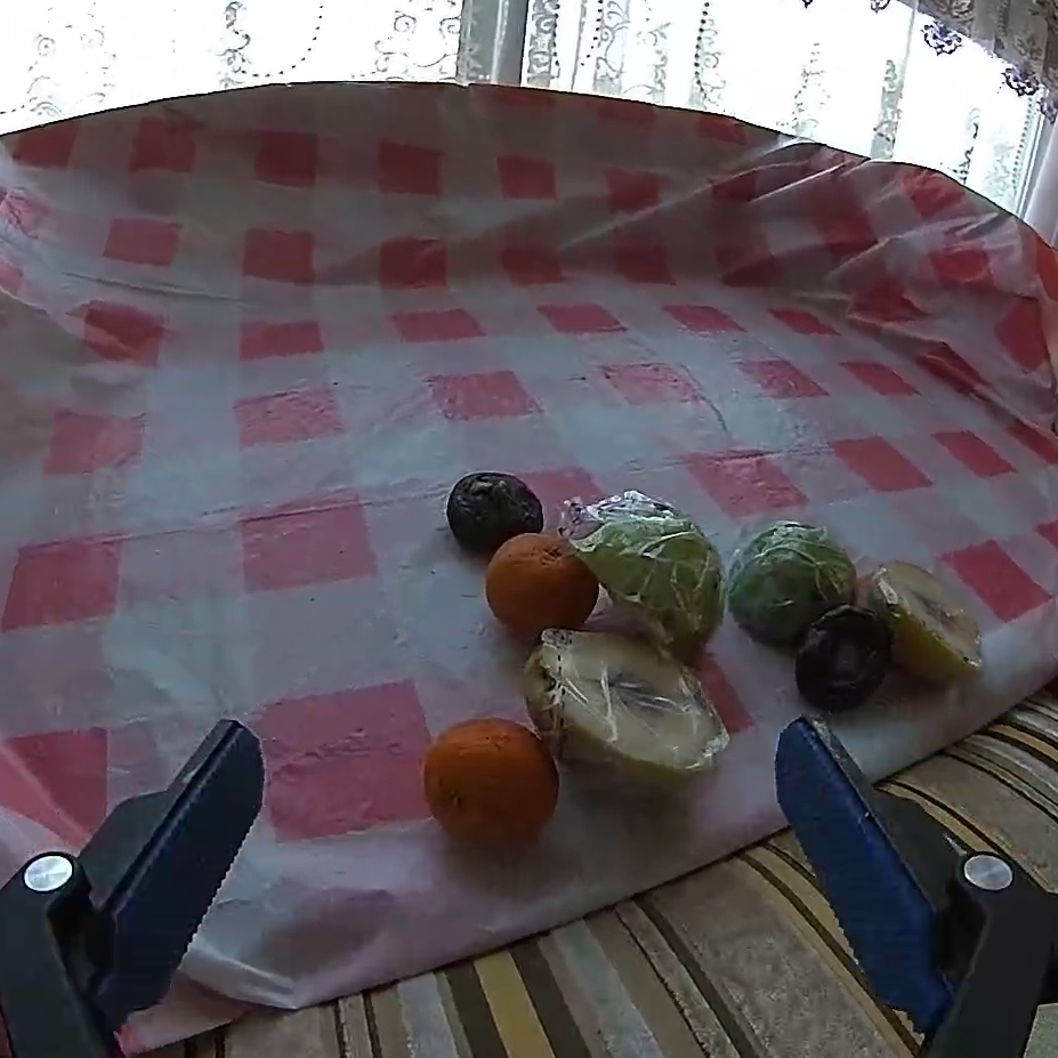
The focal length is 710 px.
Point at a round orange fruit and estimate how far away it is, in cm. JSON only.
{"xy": [490, 774], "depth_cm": 18.3}
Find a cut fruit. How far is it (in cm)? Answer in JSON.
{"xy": [610, 702], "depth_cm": 20.0}
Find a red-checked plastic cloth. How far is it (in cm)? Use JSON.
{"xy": [134, 403], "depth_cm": 37.1}
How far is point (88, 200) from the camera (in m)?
0.438
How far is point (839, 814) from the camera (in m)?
0.085
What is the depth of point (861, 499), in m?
0.368
